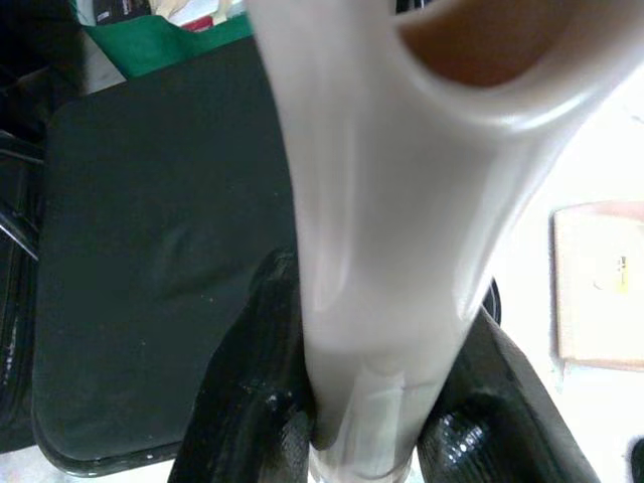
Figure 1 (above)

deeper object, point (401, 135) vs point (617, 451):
Point (617, 451)
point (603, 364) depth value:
62.8 cm
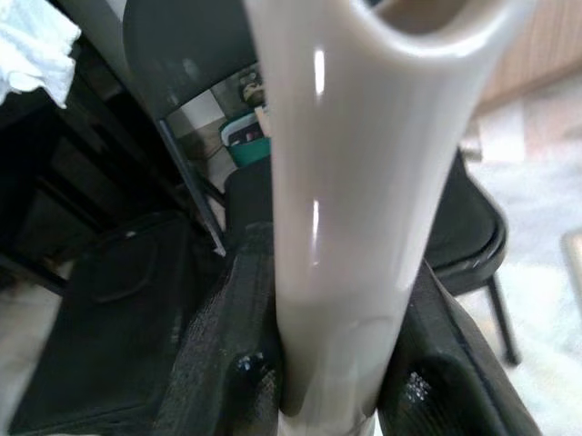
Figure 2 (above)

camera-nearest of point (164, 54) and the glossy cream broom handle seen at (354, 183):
The glossy cream broom handle seen at (354, 183)
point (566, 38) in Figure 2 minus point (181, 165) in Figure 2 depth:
35.3 cm
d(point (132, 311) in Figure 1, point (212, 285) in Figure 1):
7.8 cm
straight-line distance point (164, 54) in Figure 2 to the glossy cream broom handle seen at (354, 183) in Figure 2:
59.5 cm
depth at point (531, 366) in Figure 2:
70.5 cm
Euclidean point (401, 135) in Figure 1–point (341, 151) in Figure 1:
0.8 cm
